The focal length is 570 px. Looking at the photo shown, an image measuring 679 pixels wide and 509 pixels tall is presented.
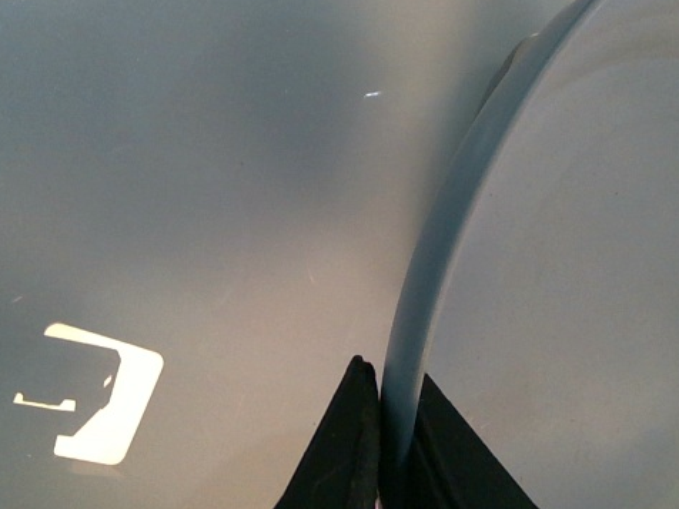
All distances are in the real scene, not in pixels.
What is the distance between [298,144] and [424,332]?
288mm

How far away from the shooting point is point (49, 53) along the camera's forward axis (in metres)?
0.285

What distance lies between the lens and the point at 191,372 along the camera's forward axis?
33.2 cm

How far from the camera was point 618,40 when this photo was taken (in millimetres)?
124

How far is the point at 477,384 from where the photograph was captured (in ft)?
0.404

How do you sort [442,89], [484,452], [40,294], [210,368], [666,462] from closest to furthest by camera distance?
[484,452], [666,462], [40,294], [210,368], [442,89]

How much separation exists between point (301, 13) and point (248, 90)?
0.205 feet

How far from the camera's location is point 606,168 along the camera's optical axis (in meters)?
0.135

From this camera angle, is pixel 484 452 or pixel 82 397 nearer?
pixel 484 452

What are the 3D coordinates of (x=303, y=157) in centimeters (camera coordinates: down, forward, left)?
(-6.1, 36.0, 2.3)

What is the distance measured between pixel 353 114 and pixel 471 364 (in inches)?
11.03

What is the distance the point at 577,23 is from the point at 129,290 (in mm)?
278

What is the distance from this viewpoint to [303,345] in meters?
0.368

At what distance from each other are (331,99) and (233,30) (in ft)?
0.242

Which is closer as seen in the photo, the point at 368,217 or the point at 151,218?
the point at 151,218

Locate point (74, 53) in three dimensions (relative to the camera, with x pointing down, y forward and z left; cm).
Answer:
(-10.4, 29.1, 13.7)

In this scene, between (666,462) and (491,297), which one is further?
(666,462)

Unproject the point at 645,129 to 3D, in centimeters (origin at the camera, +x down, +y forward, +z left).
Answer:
(-3.1, 13.9, -7.5)

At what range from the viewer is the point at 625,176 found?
0.139 metres

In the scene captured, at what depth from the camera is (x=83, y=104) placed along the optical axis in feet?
0.968

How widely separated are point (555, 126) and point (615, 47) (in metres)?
0.023

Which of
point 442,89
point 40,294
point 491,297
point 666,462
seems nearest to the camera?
point 491,297

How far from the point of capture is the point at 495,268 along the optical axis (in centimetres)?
12.1
